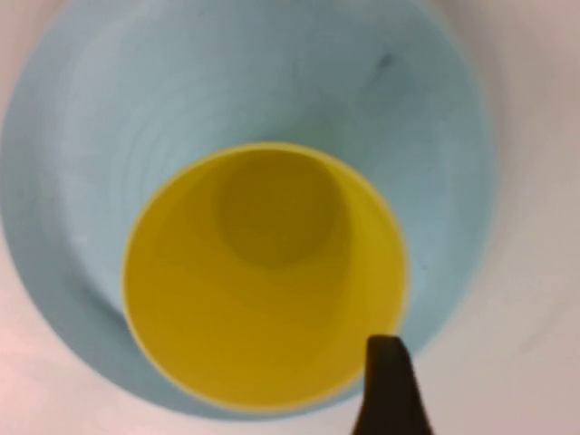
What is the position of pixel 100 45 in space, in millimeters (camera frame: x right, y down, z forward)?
(-71, -70, 216)

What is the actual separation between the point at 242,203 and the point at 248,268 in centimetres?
2.9

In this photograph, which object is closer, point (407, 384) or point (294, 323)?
point (407, 384)

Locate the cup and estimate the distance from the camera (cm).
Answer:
(263, 271), 23.9 cm

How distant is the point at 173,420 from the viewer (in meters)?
0.278

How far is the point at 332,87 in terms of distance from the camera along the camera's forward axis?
0.718ft

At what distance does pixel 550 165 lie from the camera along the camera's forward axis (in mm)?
229

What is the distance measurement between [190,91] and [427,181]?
0.104 metres

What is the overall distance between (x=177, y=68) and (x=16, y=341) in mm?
154

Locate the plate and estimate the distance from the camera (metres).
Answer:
(109, 137), 0.229 metres

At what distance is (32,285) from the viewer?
0.808 feet

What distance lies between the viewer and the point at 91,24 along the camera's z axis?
21.3cm

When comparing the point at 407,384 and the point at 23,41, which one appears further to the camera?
the point at 23,41

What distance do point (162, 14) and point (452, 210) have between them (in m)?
0.142

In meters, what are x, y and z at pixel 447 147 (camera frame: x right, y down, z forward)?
(0.067, -0.031, 0.225)

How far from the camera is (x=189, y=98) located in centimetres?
22.3

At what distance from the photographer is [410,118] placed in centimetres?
22.2

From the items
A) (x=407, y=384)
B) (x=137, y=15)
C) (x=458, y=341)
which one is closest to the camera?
(x=407, y=384)

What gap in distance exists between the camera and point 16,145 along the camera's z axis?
0.225 m
